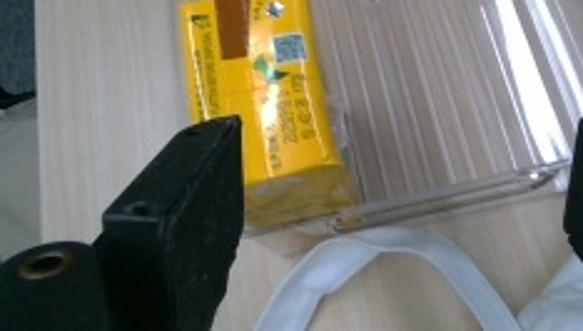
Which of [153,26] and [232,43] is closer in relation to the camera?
[232,43]

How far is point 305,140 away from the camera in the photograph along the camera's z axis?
151mm

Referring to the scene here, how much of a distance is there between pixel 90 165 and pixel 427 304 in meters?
0.178

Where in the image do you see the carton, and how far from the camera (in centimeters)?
(265, 95), 15.6 centimeters

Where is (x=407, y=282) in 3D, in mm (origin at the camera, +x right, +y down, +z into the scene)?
(53, 53, 246)

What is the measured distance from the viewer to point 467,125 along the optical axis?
10.23 inches

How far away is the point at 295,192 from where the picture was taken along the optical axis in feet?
0.535

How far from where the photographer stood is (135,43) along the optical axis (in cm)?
30.4

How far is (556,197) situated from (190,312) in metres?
0.216

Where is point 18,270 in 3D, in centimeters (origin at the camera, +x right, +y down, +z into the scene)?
(-3.2, 1.2, 6.9)

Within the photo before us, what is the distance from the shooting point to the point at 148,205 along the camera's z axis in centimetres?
7.2

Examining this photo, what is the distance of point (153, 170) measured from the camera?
81 millimetres

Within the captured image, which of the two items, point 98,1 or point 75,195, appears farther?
point 98,1

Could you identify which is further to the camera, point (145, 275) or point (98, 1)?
point (98, 1)

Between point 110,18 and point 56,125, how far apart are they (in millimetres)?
67

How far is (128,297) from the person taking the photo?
0.240ft

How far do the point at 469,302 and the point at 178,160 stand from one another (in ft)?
0.435

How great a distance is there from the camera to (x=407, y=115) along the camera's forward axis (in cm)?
26.6
